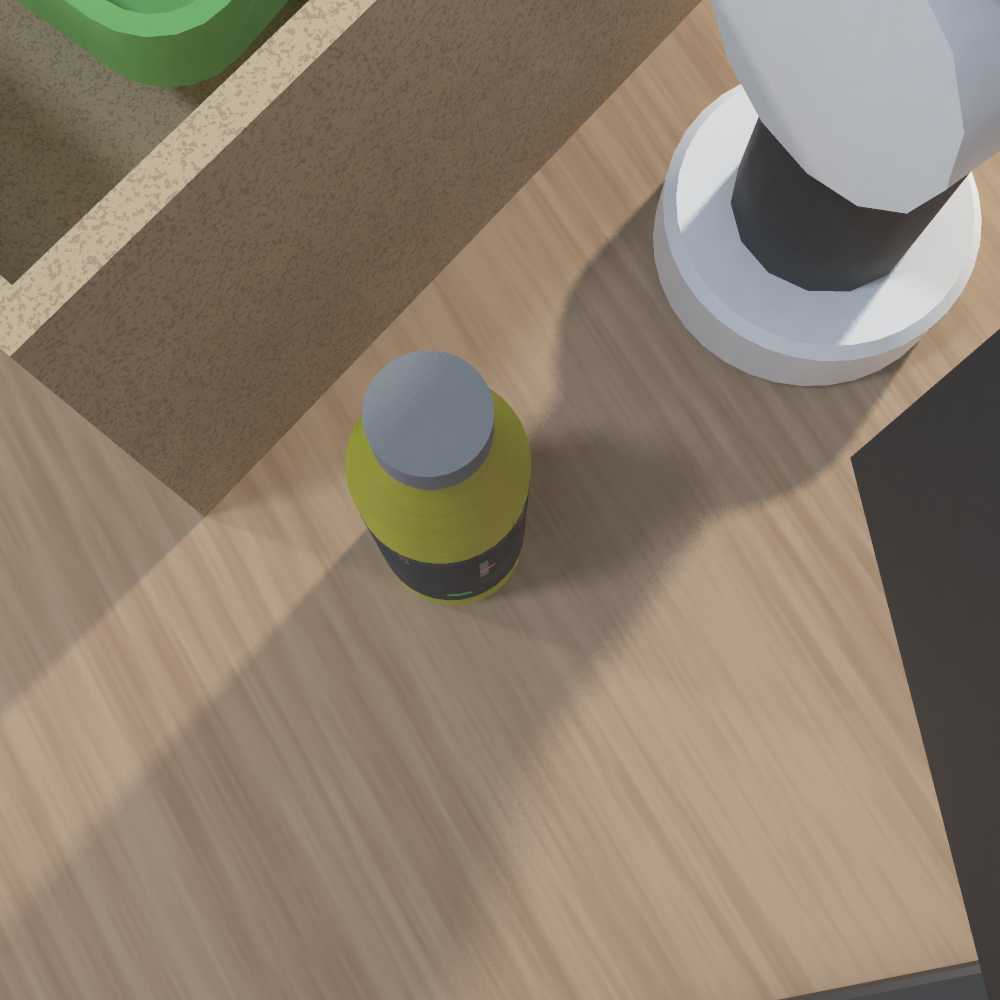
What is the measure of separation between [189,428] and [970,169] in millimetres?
223

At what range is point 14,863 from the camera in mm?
391

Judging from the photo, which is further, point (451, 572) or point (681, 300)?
point (681, 300)

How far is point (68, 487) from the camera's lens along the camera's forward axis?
1.374 feet

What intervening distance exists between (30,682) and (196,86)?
9.01 inches

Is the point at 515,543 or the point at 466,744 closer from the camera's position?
the point at 515,543

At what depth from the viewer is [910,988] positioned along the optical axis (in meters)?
0.374

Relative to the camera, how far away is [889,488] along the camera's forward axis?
0.269 metres

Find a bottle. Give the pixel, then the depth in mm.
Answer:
[441,477], 267 mm

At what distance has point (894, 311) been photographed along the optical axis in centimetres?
39.6

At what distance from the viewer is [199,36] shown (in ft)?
1.202

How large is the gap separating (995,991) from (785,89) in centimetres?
21.7

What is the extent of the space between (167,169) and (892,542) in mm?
184

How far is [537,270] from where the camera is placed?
0.437 meters

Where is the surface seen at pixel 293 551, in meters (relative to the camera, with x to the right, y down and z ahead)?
(-0.072, 0.018, 0.414)

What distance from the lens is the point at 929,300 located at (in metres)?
0.397

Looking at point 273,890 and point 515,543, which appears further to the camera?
point 273,890

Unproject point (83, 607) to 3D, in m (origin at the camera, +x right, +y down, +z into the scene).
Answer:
(-0.144, 0.037, 0.410)
